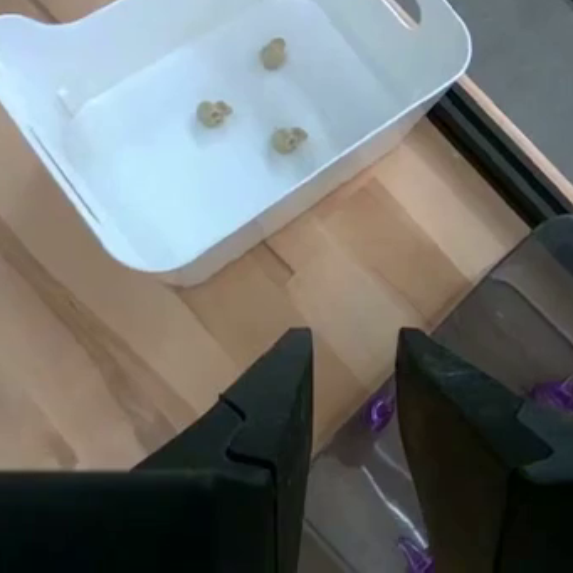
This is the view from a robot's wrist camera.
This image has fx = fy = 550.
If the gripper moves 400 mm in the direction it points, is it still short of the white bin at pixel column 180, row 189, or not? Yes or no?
No

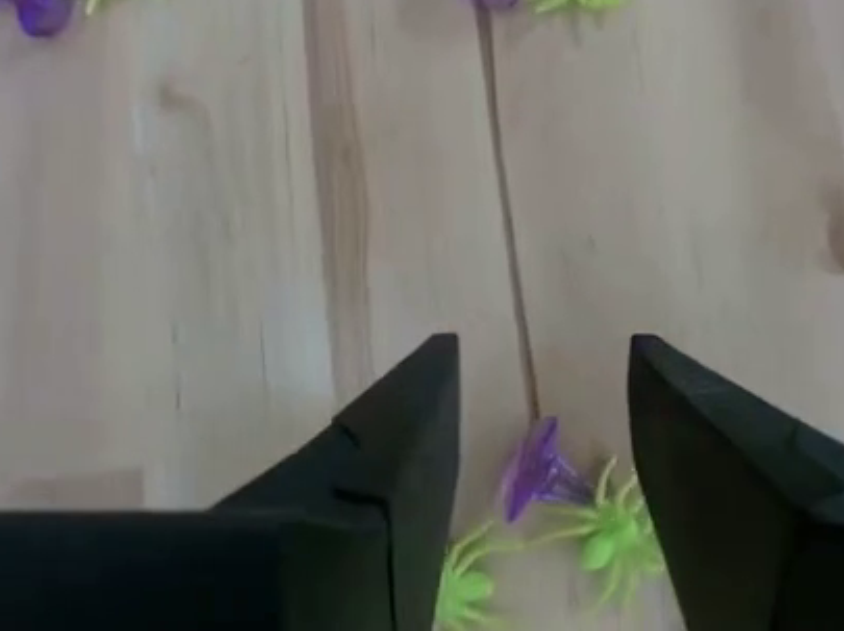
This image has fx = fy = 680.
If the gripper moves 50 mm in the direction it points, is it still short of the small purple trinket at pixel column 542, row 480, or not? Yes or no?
No

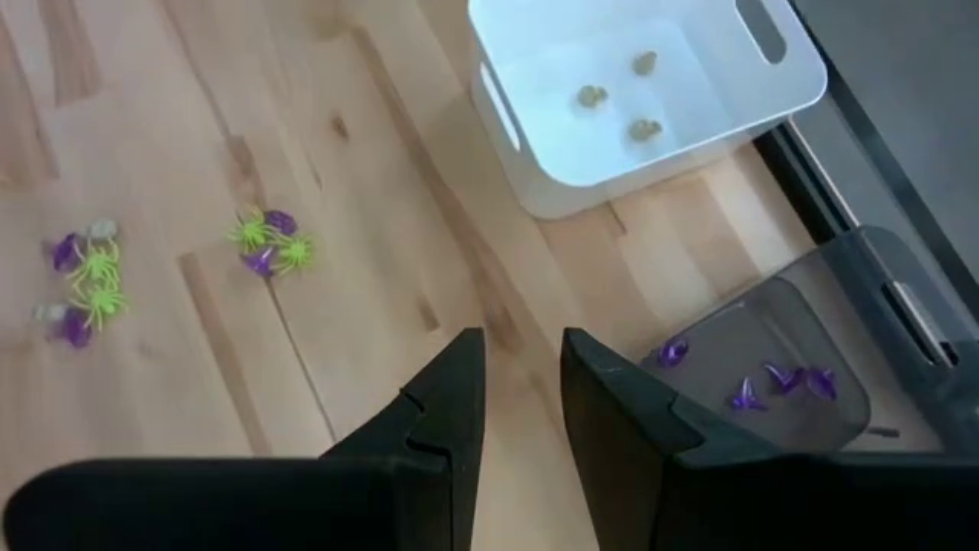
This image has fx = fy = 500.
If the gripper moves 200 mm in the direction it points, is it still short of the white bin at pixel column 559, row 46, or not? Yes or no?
Yes

